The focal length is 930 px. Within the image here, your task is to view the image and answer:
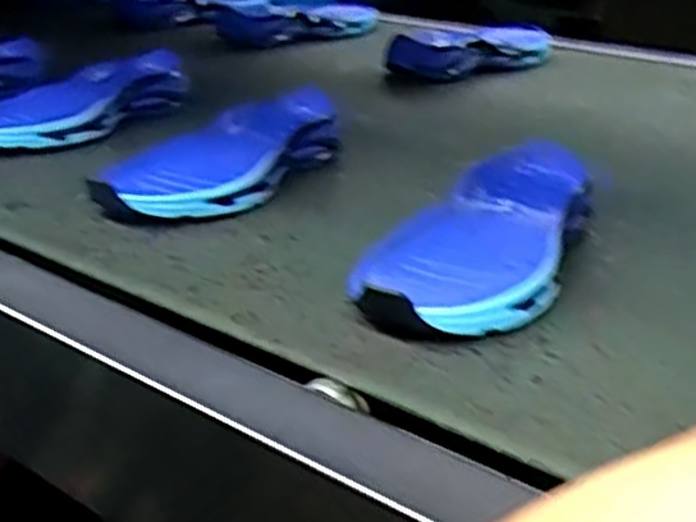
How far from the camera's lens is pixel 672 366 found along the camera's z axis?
1.435ft

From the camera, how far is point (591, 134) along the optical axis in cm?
72.7

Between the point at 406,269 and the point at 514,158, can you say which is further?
the point at 514,158

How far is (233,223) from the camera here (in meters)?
0.568

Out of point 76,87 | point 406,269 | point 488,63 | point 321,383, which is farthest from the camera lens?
point 488,63

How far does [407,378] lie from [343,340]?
4.2cm

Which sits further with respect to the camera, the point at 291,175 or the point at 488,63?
the point at 488,63

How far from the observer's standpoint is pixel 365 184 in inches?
25.40

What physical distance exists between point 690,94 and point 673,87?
0.083 feet

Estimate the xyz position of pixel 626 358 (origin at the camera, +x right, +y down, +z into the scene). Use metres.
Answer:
(0.129, 0.045, 0.438)

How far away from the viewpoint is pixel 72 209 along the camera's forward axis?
1.883 feet

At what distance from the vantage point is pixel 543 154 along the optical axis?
60.4cm

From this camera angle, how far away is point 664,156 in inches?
27.59

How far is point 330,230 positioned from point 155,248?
0.111 metres

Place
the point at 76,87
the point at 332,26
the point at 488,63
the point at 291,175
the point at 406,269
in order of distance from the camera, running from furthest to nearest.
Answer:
the point at 332,26, the point at 488,63, the point at 76,87, the point at 291,175, the point at 406,269

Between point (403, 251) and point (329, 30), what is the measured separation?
0.691m

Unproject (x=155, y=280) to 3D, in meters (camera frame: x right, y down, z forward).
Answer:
(-0.103, 0.011, 0.495)

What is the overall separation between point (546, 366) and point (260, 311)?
0.141m

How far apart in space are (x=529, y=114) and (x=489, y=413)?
1.411ft

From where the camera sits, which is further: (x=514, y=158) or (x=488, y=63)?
(x=488, y=63)

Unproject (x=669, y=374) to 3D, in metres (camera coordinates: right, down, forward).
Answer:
(0.146, 0.052, 0.432)

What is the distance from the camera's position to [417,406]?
39.5 cm

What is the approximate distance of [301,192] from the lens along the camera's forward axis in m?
0.628
